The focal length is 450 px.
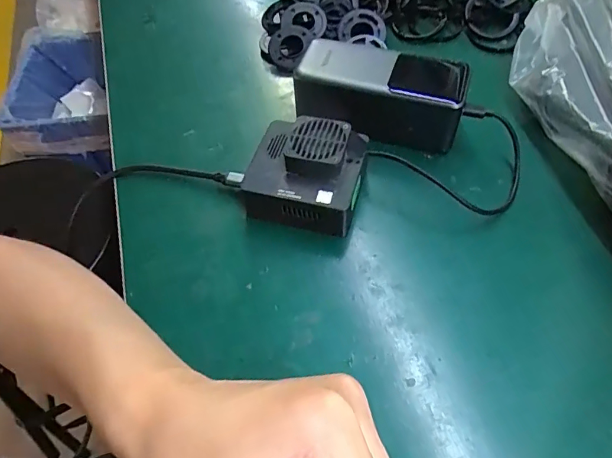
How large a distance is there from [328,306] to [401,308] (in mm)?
46

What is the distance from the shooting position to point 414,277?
0.984 feet

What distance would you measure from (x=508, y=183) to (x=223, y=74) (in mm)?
297

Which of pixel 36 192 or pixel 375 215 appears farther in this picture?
pixel 36 192

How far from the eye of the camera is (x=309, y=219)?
316mm

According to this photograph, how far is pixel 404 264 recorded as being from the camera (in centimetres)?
30.6

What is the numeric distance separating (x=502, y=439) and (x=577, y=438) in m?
0.040

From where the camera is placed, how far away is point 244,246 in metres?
0.320

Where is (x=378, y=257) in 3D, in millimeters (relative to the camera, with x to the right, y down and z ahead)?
(50, 20, 309)

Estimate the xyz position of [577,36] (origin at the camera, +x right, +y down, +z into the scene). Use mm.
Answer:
(214, -152, 357)

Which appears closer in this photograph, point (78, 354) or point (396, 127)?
point (78, 354)

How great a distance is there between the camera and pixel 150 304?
300 millimetres

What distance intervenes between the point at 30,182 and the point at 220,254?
25.22 inches

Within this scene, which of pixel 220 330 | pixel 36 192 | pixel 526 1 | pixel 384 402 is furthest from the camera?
pixel 36 192

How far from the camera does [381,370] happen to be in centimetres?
26.6

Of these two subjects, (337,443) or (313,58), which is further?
(313,58)

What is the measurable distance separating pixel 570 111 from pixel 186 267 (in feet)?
0.948

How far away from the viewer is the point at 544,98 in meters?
0.338

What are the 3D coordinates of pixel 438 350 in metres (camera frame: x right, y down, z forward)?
(0.080, 0.073, 0.271)

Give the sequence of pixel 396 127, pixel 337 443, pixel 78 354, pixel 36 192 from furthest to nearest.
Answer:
pixel 36 192
pixel 396 127
pixel 78 354
pixel 337 443

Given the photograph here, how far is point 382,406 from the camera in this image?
25.7 cm

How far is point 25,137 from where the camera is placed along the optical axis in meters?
1.301

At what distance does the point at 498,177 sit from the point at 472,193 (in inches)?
1.06
